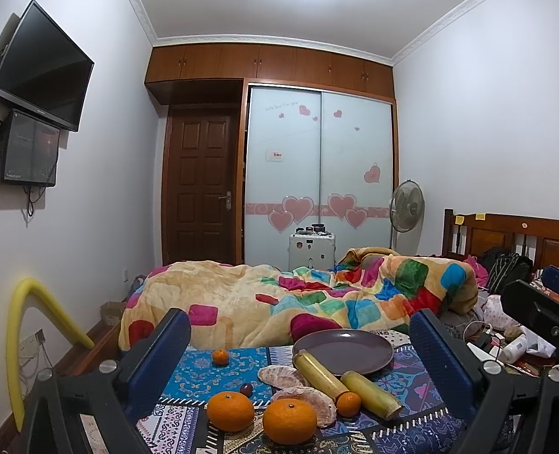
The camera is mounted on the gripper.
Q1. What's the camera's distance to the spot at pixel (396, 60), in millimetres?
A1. 2233

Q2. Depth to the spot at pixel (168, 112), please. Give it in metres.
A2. 2.724

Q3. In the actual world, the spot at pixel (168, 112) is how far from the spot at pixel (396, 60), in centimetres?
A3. 264.8

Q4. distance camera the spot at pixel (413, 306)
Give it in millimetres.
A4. 793

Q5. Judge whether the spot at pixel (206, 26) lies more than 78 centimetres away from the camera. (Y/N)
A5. Y

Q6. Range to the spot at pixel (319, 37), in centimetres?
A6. 209.5

